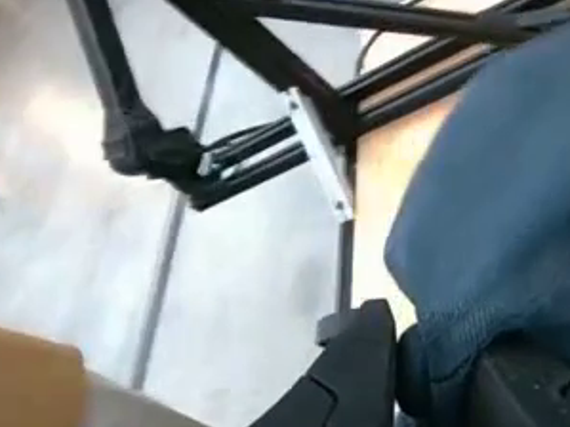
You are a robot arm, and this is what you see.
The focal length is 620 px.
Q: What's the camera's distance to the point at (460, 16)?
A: approximately 0.57 m
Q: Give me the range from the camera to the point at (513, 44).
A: approximately 0.57 m
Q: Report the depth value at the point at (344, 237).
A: approximately 0.66 m
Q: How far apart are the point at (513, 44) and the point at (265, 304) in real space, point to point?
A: approximately 1.57 m
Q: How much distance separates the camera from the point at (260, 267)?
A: approximately 2.15 m
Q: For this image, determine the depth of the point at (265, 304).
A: approximately 2.04 m
